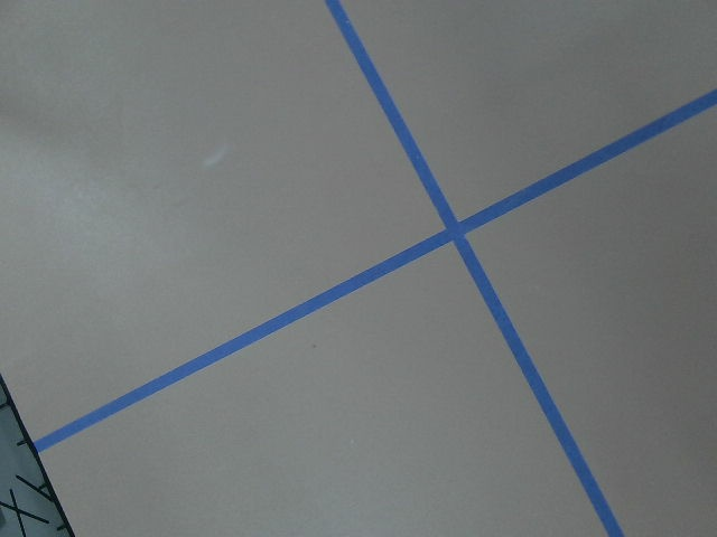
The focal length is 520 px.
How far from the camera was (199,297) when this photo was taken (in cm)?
42.0

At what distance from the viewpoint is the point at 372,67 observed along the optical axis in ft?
1.318

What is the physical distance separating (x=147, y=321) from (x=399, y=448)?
22.7 centimetres

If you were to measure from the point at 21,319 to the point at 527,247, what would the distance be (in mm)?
420

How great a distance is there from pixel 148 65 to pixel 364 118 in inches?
7.30

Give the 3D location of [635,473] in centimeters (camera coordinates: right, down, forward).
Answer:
(20.1, 14.8, 37.6)

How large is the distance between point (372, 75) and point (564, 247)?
19.5cm

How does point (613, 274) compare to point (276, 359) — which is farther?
point (276, 359)

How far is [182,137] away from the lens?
0.422 m

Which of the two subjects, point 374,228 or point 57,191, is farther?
point 57,191

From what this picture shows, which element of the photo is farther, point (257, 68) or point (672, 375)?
point (257, 68)

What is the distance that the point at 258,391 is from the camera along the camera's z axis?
41.4 centimetres

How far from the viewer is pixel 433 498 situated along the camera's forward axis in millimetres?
396

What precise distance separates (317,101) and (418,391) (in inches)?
9.38

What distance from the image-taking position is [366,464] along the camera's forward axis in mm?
402

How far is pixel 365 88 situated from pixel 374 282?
15.0cm

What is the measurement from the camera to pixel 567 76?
382mm

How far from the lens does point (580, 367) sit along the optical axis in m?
0.381

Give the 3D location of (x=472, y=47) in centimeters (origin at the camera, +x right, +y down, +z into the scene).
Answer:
(8.6, -16.8, 39.1)

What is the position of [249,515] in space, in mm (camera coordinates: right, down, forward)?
(-87, 196, 415)

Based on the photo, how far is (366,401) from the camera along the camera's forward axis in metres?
0.402
